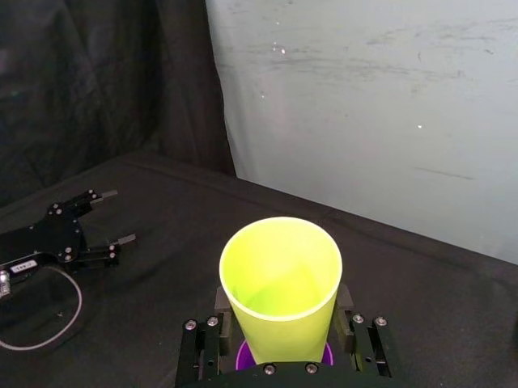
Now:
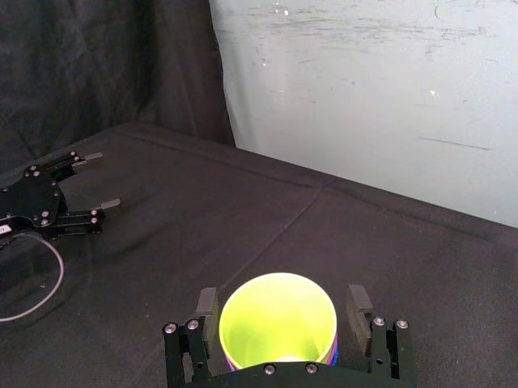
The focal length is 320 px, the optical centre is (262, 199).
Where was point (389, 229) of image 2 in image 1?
[381, 259]
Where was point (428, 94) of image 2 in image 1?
[416, 128]
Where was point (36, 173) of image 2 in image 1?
[59, 211]
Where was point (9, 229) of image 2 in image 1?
[35, 263]
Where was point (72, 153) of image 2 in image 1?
[90, 191]
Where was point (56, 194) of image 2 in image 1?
[77, 231]
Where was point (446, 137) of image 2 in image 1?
[434, 167]
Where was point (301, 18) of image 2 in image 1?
[297, 56]
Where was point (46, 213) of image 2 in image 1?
[69, 249]
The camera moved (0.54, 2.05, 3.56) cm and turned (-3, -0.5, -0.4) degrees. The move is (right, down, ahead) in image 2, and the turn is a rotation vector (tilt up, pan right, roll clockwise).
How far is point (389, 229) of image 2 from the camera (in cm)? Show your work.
Match in image 1: (381, 259)
Lens distortion: small
With the camera's turn undone = (381, 259) rotated by (3, 0.5, 0.4) degrees = (383, 243)
Shift in y = 243 − 229 = 14 px
Pixels from centre = 243 − 199 = 44 px
Depth = (focal length × move down − pixels from centre × move ahead) ÷ shift = (320 × 2.05 − 44 × 3.56) ÷ 14 = (656 − 156.64) ÷ 14 = 499.36 ÷ 14 = 35.7 cm
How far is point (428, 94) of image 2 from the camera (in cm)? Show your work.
Match in image 1: (416, 128)
Lens distortion: small
With the camera's turn undone = (416, 128) rotated by (3, 0.5, 0.4) degrees = (422, 111)
Shift in y = 111 − 94 = 17 px
Pixels from centre = 111 − 199 = -88 px
Depth = (focal length × move down − pixels from centre × move ahead) ÷ shift = (320 × 2.05 − (-88) × 3.56) ÷ 17 = (656 − (-313.28)) ÷ 17 = 969.28 ÷ 17 = 57.0 cm
